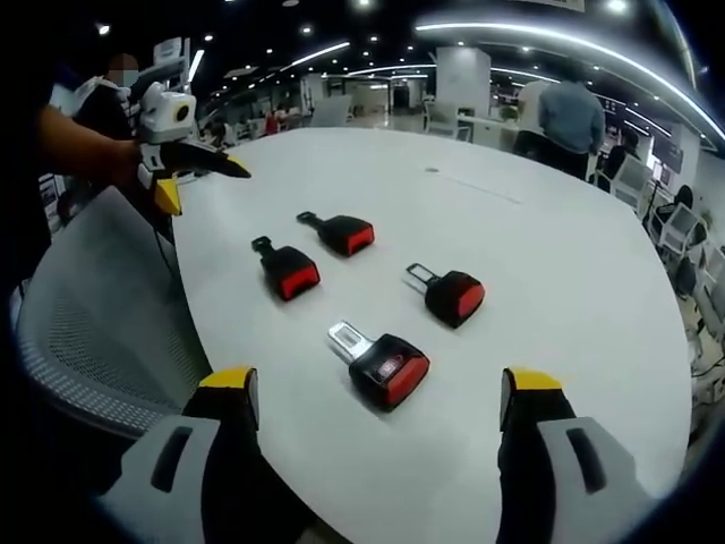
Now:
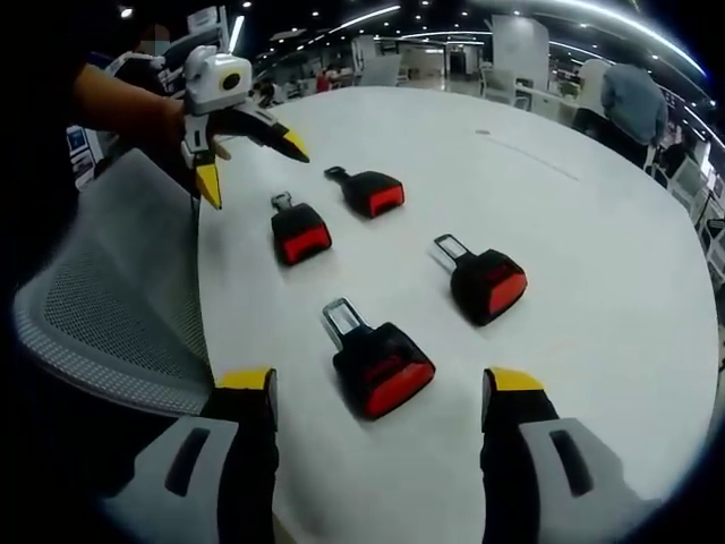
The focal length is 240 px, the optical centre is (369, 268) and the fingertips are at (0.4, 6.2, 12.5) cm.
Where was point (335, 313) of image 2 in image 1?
[339, 333]
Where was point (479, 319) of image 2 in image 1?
[452, 323]
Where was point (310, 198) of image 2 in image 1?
[292, 242]
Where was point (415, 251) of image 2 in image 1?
[391, 279]
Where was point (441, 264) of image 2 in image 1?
[414, 288]
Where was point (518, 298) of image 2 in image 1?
[479, 304]
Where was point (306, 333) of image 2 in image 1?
[314, 353]
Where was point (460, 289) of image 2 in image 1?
[433, 304]
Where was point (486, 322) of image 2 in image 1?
[458, 325]
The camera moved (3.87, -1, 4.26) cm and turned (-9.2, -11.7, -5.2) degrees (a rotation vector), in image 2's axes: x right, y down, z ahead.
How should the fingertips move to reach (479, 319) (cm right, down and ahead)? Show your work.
Match in image 1: (452, 323)
Lens distortion: too large to triangulate
Estimated depth ≈ 16.2 cm
Right of the camera ≈ 8.2 cm
Down from the camera ≈ 3.7 cm
From the fingertips = (right, down, depth) - fingertips = (8.2, 3.7, 16.2) - (0.4, 6.2, 12.5) = (7.8, -2.5, 3.7) cm
Between the fingers? no
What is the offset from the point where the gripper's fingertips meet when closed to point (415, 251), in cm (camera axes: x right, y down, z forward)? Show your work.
Match in image 1: (391, 279)
Lens distortion: small
Corrected for the turn = (391, 279) rotated by (9.2, 11.7, 5.2) degrees = (443, 244)
Shift in x = 443 - 415 = 28 px
Pixels from centre = 443 - 369 = 74 px
Depth = (focal length * move right - pixels from centre * move ahead) / shift = (240 * 3.87 - 74 * 4.26) / 28 = (928.8 - 315.24) / 28 = 613.56 / 28 = 21.9 cm
Right of the camera = (x - centre x) * depth / focal length = (415 - 369) * 21.9 / 240 = 4.2 cm
Down from the camera = (y - centre y) * depth / focal length = (251 - 268) * 21.9 / 240 = -1.6 cm
From the fingertips = (right, down, depth) - fingertips = (4.2, -1.6, 21.9) - (0.4, 6.2, 12.5) = (3.8, -7.8, 9.4) cm
Between the fingers? no
